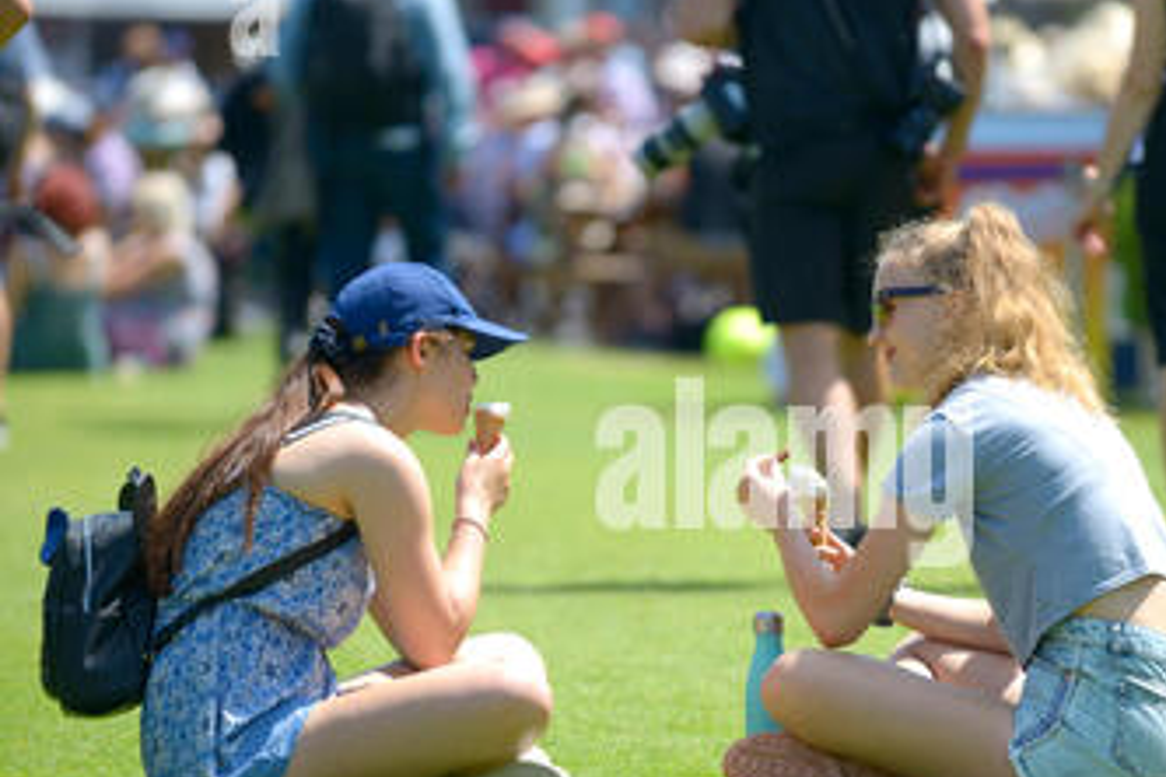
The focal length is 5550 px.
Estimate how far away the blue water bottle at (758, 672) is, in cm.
1053.9
